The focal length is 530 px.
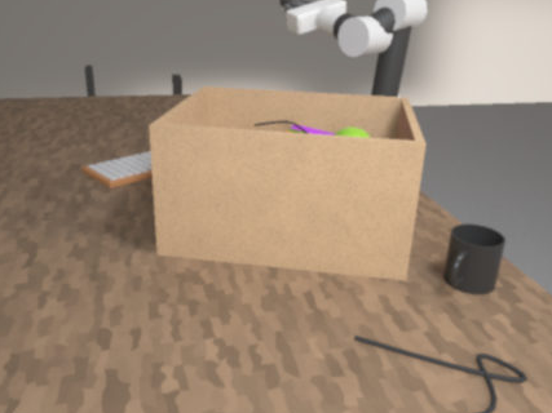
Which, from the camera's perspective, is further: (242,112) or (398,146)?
(242,112)

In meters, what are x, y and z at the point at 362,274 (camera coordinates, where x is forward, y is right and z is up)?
(0.836, 0.134, -0.105)

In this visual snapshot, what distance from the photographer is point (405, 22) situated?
103.9 cm

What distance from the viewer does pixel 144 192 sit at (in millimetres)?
1114

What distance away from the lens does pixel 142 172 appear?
118.3 centimetres

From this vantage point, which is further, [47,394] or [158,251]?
[158,251]

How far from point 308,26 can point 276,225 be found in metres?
0.532

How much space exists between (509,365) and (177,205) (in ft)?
1.670

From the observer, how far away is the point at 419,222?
3.355ft

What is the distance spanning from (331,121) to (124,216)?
0.437 metres

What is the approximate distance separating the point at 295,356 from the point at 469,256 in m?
0.304

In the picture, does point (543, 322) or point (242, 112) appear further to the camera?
point (242, 112)

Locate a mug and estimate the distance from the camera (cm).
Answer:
(473, 258), 77.9 cm

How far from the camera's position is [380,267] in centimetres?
82.7

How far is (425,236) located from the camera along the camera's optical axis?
0.969 meters

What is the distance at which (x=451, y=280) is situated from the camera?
0.771m

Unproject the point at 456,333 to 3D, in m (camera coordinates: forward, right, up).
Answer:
(0.714, 0.238, -0.168)

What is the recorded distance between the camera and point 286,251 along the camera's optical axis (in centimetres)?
83.9
